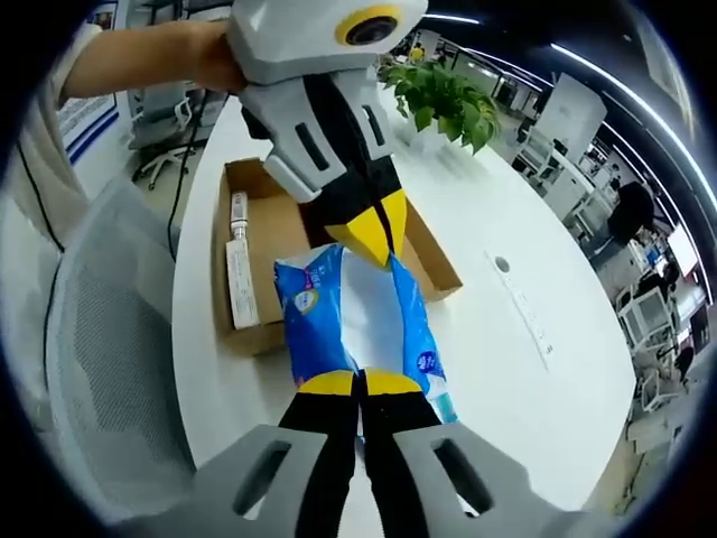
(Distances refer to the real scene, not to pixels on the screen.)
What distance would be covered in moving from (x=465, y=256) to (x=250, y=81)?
0.44 metres

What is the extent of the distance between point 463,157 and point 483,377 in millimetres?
739

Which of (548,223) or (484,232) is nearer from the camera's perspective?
(484,232)

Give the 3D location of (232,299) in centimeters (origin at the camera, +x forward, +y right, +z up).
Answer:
(22.3, -13.4, -3.7)

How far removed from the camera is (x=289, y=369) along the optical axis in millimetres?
253

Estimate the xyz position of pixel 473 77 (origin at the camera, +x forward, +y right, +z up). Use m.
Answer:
(3.900, 2.791, 4.582)

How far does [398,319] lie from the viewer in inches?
5.73

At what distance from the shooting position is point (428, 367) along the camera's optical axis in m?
0.14

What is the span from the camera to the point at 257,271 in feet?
1.04

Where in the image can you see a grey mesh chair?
(101, 370)

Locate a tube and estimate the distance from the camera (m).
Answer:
(238, 275), 0.240 m

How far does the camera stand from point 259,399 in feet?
0.73

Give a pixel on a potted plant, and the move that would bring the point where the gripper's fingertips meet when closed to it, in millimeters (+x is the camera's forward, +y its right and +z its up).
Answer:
(437, 101), offset (363, 196, 488)

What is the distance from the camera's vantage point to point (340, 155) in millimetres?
122

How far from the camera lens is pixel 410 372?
0.14 meters

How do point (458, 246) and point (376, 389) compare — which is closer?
point (376, 389)

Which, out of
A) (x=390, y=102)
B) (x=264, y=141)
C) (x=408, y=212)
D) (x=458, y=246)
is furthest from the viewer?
(x=390, y=102)

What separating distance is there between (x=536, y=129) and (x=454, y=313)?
10.920 ft

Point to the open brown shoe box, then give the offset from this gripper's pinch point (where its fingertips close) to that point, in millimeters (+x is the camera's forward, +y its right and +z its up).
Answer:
(276, 230), offset (240, -147, 112)

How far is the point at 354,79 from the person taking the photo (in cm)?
10.4

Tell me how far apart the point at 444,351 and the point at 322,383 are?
26.4 cm
